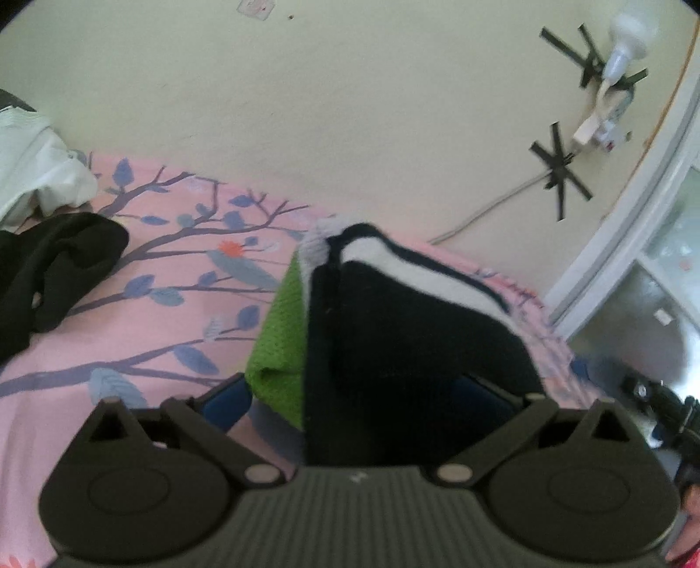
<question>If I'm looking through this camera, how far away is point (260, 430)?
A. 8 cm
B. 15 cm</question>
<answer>B</answer>
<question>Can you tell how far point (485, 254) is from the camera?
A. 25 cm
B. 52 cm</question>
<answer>B</answer>
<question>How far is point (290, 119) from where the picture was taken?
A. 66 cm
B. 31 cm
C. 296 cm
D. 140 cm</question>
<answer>B</answer>
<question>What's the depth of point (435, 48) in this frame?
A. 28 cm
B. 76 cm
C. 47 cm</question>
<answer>A</answer>
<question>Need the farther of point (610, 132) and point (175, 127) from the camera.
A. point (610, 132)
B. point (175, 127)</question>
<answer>A</answer>
